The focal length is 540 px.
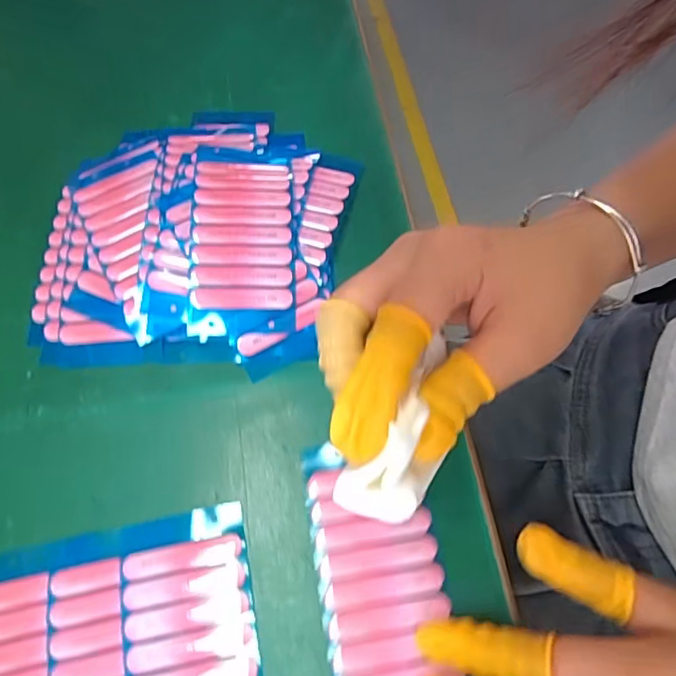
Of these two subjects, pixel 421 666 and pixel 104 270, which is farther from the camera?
pixel 104 270

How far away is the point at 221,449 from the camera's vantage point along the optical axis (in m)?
0.27

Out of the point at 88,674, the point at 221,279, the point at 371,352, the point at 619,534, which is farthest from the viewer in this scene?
the point at 619,534

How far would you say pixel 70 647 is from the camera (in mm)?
227

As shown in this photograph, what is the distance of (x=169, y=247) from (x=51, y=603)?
0.570ft

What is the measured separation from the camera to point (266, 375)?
278mm

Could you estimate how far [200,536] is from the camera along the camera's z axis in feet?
0.81

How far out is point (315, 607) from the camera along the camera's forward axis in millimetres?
235

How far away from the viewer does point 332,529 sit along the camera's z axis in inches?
9.73

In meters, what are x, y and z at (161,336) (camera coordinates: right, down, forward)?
(-0.094, -0.001, 0.284)

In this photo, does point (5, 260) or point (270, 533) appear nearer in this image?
point (270, 533)

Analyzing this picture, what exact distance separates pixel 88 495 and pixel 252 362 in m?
0.10

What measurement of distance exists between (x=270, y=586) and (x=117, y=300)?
0.530 ft

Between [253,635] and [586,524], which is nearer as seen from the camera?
[253,635]

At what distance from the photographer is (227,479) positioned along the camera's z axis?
259 mm

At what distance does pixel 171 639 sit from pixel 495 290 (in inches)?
7.65

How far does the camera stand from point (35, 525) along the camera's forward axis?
24.9cm

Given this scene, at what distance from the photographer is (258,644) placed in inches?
8.97

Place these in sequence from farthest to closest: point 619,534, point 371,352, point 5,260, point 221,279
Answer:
point 619,534, point 5,260, point 221,279, point 371,352

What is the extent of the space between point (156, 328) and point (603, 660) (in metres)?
0.24

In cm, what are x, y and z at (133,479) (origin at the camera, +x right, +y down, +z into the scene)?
(-9.9, 6.8, 25.9)

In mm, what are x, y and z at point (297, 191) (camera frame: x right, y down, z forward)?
(-25, -85, 311)

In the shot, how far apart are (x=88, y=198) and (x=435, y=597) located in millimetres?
274
